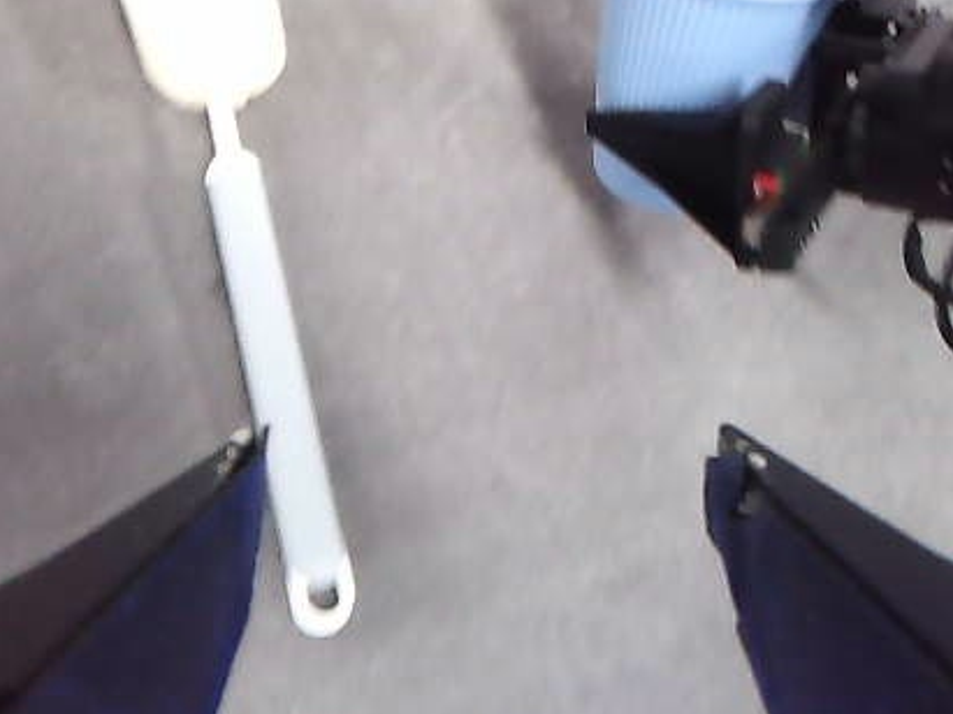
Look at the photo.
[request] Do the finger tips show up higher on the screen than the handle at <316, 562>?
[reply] Yes
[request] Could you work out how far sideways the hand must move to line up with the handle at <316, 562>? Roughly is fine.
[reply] Left: 6 cm
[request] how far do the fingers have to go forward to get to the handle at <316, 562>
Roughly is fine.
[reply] About 16 cm
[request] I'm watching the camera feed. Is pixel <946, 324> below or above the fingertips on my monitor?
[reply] Above
